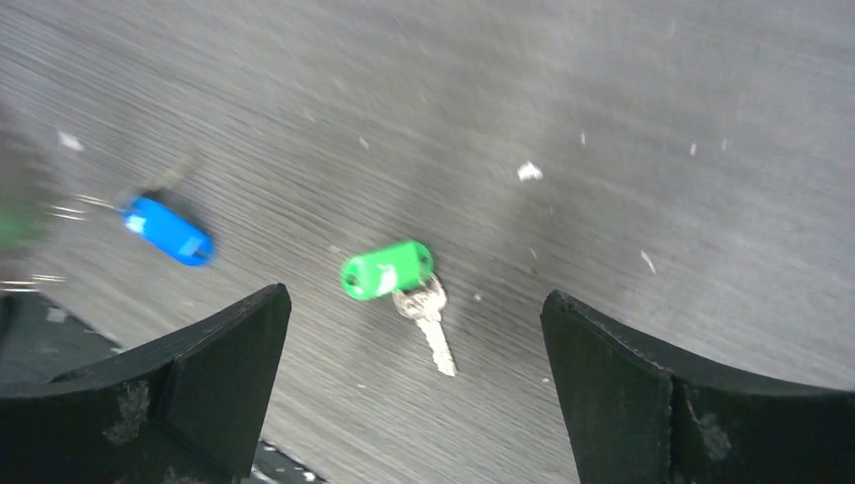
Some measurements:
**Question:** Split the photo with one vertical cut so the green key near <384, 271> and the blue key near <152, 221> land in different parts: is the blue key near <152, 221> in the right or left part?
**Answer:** Left

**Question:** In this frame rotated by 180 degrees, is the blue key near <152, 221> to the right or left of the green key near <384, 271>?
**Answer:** Right

